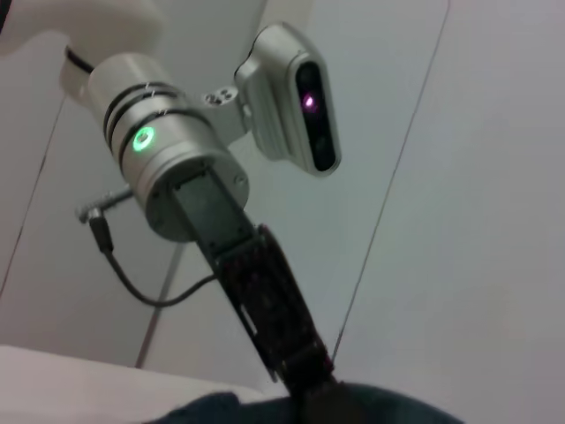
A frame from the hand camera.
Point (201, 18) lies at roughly 136.9cm from the camera.
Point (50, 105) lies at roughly 127.0cm from the camera.
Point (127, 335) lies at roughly 135.8cm from the camera.
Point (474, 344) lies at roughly 46.1cm from the camera.
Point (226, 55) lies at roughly 138.9cm from the camera.
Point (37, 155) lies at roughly 126.5cm from the camera.
